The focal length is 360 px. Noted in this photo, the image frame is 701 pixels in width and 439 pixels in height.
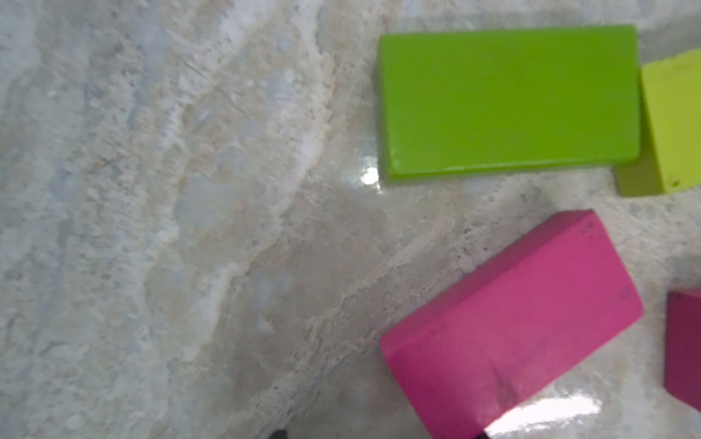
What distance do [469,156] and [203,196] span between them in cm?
6.6

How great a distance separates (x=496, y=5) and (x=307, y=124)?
58 millimetres

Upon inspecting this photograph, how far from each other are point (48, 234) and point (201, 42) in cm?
5.8

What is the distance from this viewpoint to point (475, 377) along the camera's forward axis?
0.08 meters

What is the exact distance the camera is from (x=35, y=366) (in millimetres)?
97

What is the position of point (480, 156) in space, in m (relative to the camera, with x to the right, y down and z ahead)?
(0.030, -0.013, 0.081)

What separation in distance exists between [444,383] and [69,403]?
0.312 feet

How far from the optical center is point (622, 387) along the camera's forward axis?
0.318 feet

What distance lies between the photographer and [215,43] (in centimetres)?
9.5

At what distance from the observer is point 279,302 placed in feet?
0.32

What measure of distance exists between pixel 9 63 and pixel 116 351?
0.07 m

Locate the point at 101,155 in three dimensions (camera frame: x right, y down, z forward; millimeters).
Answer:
(-61, -15, 96)

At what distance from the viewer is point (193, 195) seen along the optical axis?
0.10 meters

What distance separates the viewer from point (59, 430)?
0.319 feet

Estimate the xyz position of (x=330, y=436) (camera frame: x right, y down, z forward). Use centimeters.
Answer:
(-0.5, 5.6, 9.7)

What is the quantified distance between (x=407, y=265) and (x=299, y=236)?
0.03m

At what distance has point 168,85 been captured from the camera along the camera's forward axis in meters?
0.10

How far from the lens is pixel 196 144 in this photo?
0.10m
